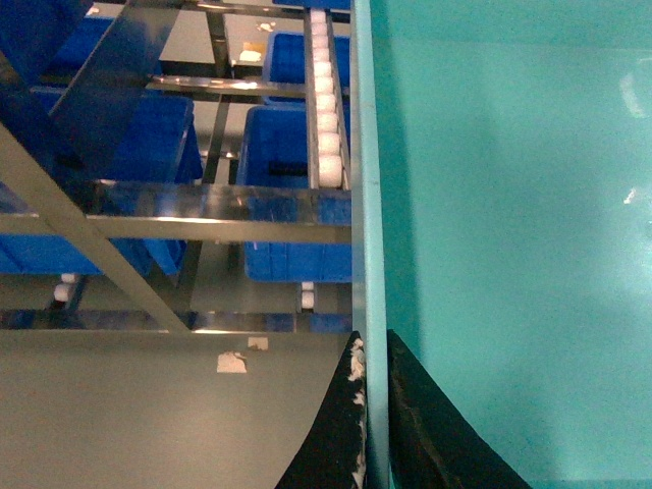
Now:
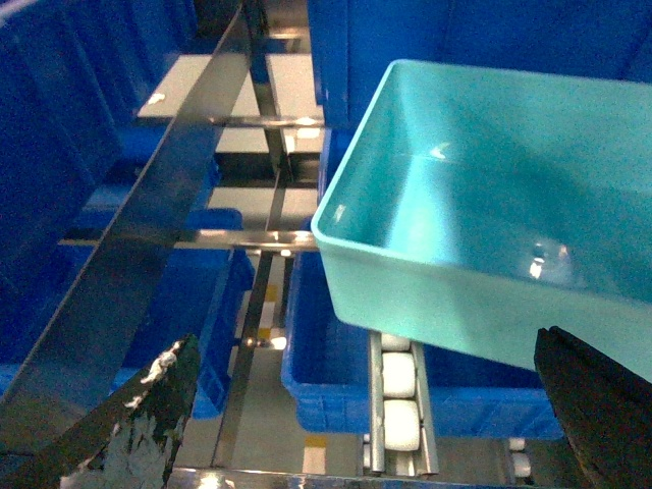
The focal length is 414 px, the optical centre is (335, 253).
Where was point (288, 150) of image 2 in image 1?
[232, 62]
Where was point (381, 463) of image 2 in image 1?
[316, 185]
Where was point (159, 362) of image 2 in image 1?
on the gripper
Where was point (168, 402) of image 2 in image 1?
on the gripper
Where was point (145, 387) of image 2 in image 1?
on the gripper
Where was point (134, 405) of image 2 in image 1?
on the gripper
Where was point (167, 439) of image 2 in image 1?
on the gripper
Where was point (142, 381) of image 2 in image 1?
on the gripper
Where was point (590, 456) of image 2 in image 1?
on the gripper
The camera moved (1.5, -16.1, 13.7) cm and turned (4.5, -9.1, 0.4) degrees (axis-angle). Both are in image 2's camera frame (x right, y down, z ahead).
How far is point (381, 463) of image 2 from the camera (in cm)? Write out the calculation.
Same point in image 1: (316, 185)
Lens distortion: small
Without the rotation = (316, 185) rotated by (-4.5, 9.1, -0.4) degrees = (382, 218)
Disparity in y = 218 - 463 = -245 px
Pixels from centre = 218 - 253 = -35 px
Depth = (focal length * move down - pixels from centre * move ahead) / disparity = (414 * (-16.1) - (-35) * 13.7) / (-245) = (-6665.4 - (-479.5)) / (-245) = -6185.9 / (-245) = 25.2 cm
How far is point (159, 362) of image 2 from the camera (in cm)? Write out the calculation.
Same point in image 1: it moves with the camera, so can't triangulate
Depth by eye ~ 8.4 cm
